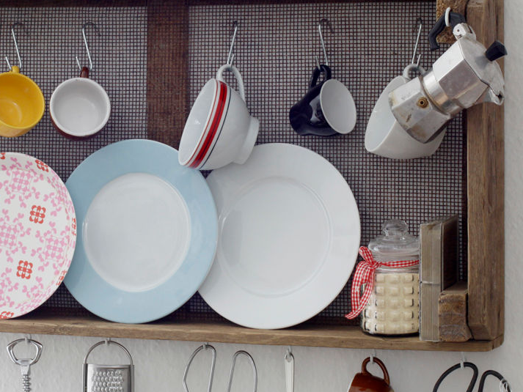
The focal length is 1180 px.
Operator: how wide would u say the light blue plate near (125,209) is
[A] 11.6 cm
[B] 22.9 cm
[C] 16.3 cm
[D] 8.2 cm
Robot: B
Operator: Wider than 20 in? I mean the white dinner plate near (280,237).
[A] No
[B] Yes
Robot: A
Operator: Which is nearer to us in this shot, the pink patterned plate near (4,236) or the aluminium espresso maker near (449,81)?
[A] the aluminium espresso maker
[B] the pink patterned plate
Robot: A
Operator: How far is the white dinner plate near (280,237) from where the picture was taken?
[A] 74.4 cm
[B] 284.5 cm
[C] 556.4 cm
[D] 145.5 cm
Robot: D
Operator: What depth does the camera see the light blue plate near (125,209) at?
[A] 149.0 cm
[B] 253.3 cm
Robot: A
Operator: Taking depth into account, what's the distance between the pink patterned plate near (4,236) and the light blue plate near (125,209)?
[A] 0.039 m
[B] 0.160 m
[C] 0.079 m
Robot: B
